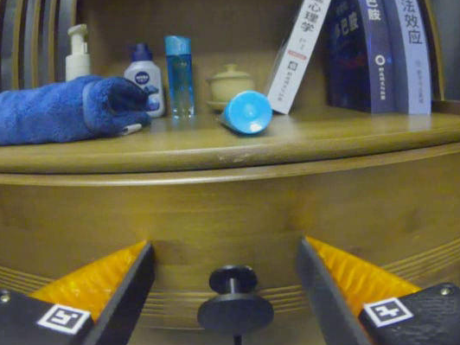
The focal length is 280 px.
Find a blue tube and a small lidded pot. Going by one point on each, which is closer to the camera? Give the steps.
Blue tube: at (246, 112), depth ≈ 19.4 cm
Small lidded pot: at (230, 83), depth ≈ 39.5 cm
Comparison: 19.4 < 39.5
Closer to the camera: blue tube
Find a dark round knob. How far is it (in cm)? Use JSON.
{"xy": [233, 309], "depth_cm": 11.3}
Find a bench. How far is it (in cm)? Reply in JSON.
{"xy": [357, 132], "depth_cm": 18.4}
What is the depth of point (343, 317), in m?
0.071
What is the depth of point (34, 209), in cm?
14.3
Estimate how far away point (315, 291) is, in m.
0.106
